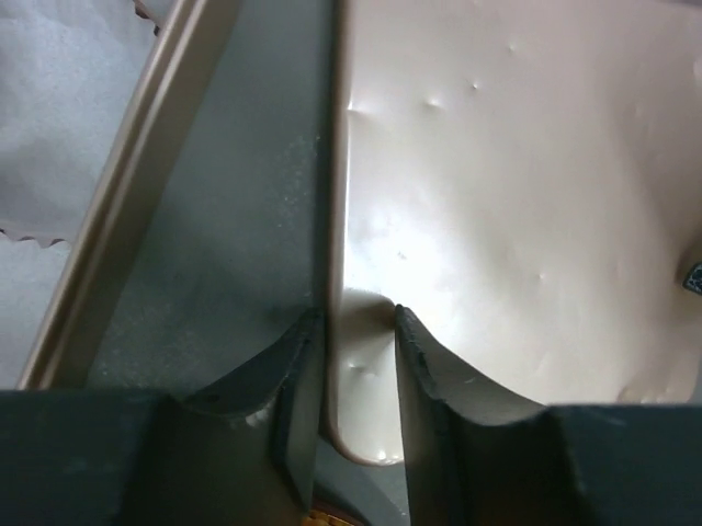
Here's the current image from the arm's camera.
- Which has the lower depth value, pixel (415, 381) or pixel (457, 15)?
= pixel (415, 381)
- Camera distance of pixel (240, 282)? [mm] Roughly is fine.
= 140
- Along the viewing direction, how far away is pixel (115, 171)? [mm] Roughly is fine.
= 111
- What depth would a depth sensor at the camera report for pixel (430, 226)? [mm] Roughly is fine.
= 148
